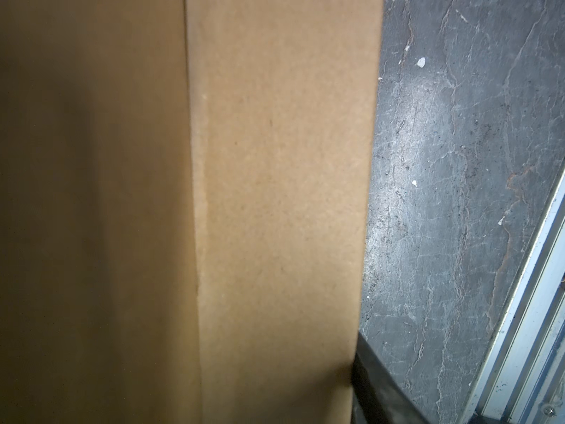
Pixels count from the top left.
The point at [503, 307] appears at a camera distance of 0.247m.
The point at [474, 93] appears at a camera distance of 0.208m.
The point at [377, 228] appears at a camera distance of 0.231m.
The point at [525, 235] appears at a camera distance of 0.233m.
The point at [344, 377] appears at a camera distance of 0.064m.
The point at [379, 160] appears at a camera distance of 0.218m.
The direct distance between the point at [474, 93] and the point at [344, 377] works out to 0.252m.
